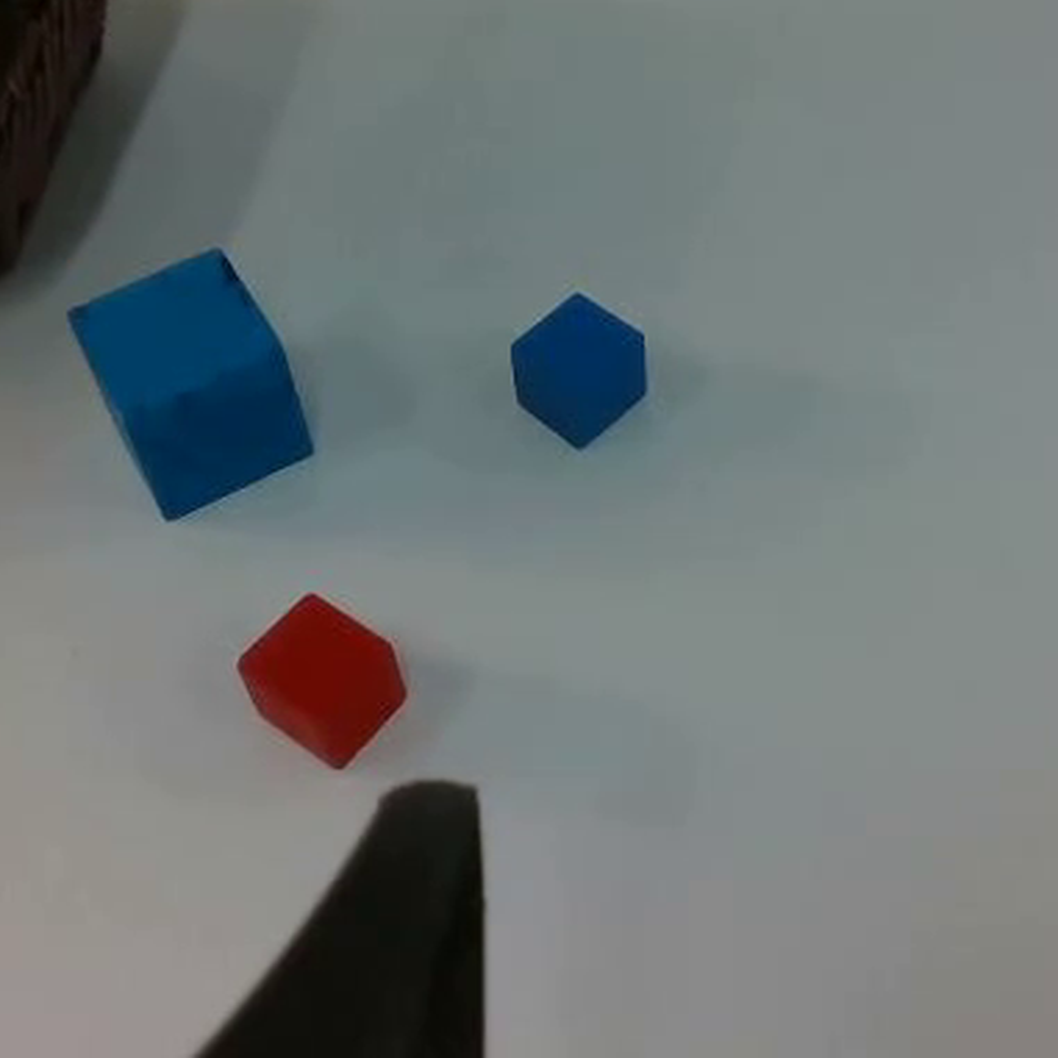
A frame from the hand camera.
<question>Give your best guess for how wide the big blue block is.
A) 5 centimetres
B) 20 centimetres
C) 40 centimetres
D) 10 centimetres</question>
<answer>A</answer>
